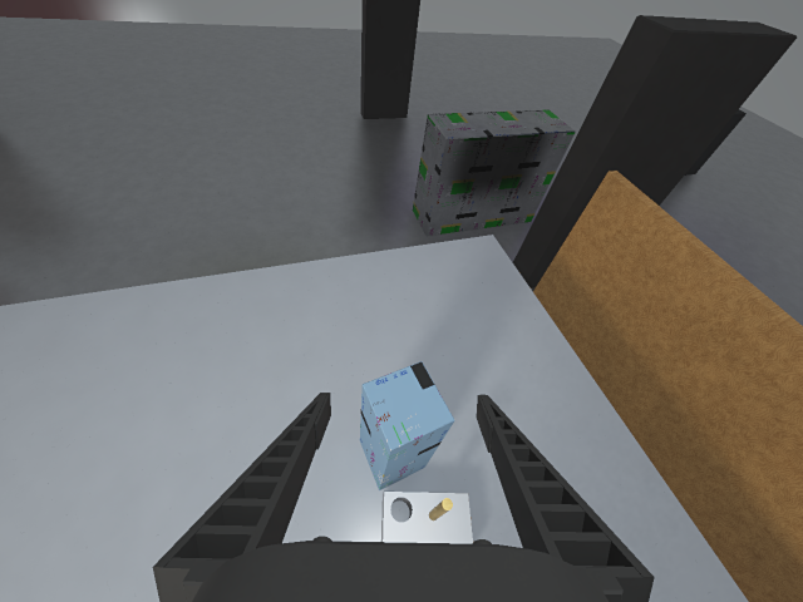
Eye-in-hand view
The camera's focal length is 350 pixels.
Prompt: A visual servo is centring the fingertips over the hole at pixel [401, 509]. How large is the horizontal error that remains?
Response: 3 cm

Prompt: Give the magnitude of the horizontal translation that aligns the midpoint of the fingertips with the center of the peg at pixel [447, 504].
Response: 6 cm

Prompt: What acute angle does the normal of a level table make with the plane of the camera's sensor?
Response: 51 deg

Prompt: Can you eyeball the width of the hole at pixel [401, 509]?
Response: 2 cm

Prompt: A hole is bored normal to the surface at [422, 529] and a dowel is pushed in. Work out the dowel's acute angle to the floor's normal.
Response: 0 deg

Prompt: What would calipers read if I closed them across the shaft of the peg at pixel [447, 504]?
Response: 1 cm

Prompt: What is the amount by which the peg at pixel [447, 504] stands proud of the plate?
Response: 7 cm

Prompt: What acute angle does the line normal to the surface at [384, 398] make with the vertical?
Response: 0 deg

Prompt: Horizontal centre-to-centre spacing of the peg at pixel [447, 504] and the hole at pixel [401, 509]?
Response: 3 cm

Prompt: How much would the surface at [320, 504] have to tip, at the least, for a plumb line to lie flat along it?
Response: 90 deg

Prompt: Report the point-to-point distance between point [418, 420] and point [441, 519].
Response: 15 cm

